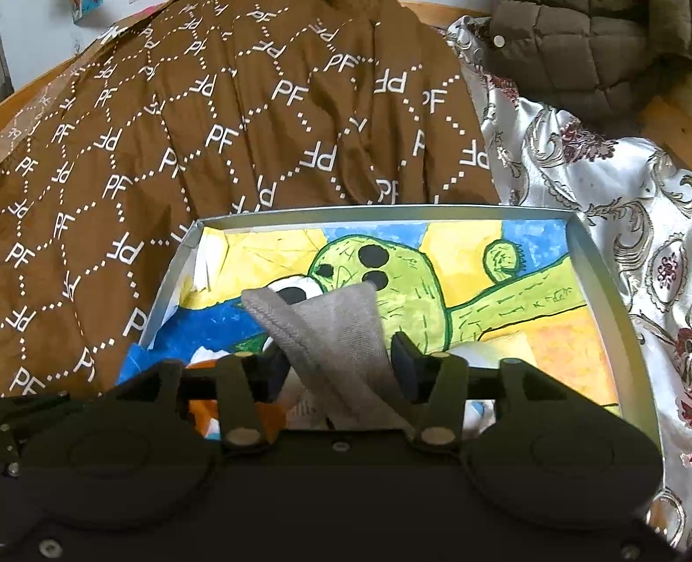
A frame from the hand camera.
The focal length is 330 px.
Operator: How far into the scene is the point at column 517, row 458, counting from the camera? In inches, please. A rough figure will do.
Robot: 2 inches
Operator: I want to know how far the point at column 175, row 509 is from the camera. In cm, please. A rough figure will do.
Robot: 4 centimeters
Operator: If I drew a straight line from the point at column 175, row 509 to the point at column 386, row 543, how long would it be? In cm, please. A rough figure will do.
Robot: 3 centimeters
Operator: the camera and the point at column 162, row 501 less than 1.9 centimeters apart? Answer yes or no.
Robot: no
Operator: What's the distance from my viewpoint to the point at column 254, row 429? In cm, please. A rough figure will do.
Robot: 6 centimeters
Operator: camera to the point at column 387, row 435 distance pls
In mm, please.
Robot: 62 millimeters
